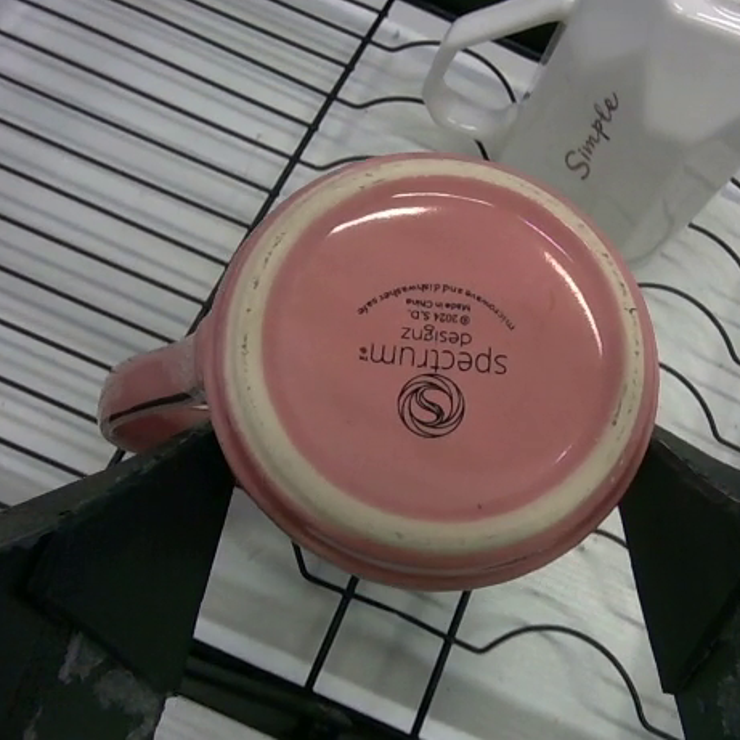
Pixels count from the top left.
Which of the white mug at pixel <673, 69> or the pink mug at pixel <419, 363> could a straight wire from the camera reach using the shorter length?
the pink mug

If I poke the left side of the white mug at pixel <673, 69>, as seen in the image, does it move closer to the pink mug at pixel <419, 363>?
no

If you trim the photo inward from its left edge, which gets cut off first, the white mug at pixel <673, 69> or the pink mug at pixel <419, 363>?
the pink mug

